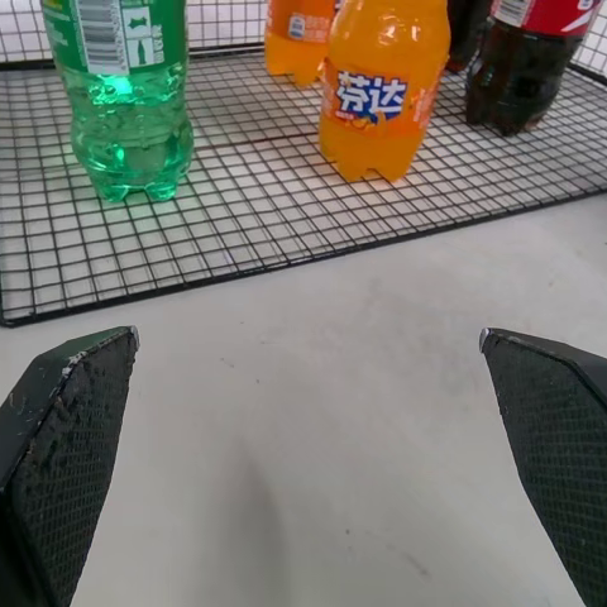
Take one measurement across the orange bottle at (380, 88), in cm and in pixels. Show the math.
Physical size ≈ 5.8 cm
Endpoints: (324, 84), (435, 93)
Size in pixels = √((435 - 324)² + (93 - 84)²) = 111 px
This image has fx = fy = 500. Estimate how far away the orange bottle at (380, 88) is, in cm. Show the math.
Depth = focal length × physical size / size in pixels = 500 × 5.8 / 111 = 26.1 cm
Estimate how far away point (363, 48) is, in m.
0.244
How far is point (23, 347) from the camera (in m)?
0.183
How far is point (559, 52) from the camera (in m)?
0.301
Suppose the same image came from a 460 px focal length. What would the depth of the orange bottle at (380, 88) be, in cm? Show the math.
Depth = focal length × physical size / size in pixels = 460 × 5.8 / 111 = 24.0 cm
